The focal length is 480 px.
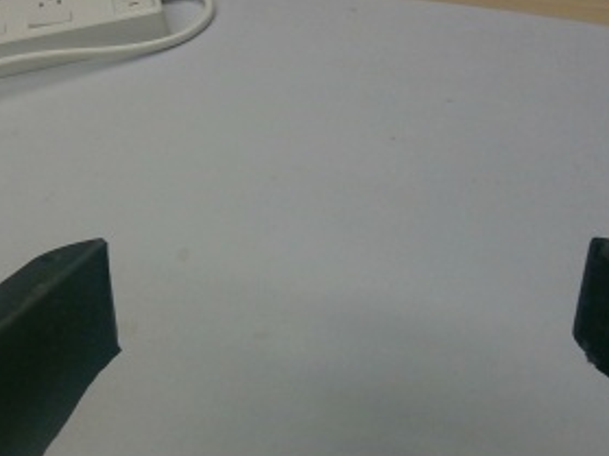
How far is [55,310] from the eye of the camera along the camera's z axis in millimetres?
72

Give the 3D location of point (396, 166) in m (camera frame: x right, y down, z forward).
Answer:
(0.048, -0.032, 0.251)

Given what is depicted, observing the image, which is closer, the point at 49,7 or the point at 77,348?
the point at 77,348

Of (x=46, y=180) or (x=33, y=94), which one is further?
(x=33, y=94)

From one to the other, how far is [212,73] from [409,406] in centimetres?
24.4

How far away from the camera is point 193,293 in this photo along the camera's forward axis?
0.679 ft

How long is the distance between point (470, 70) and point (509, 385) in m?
0.205

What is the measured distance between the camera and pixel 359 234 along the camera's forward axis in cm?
22.4

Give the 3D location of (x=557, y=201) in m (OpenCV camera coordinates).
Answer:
(0.123, -0.013, 0.231)

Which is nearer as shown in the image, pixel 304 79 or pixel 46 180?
pixel 46 180

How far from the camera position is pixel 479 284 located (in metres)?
0.204

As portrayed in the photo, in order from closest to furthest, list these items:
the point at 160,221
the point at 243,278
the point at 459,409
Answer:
the point at 459,409 < the point at 243,278 < the point at 160,221

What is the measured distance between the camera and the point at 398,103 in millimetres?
285

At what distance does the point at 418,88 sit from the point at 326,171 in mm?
92

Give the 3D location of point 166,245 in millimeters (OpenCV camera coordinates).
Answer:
(-65, 8, 225)

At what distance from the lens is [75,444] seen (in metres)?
0.168

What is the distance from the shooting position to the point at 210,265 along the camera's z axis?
216 mm

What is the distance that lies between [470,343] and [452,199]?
7.7 centimetres

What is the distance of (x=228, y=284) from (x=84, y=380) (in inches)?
5.18

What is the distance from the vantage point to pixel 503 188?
238 millimetres

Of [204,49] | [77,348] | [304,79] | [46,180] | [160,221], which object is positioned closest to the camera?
[77,348]

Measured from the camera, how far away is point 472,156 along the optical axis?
0.254 meters

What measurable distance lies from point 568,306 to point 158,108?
248 mm
